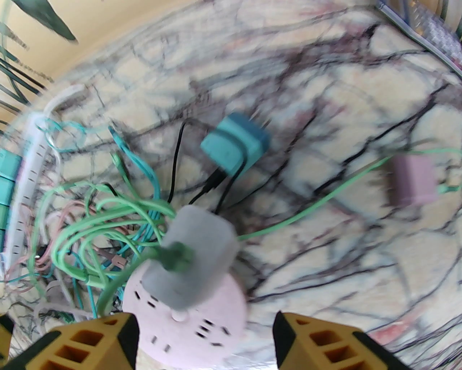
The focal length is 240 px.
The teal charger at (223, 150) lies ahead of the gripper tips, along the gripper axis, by 4.9in.
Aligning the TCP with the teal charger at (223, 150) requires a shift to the right.
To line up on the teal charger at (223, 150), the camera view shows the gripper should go up.
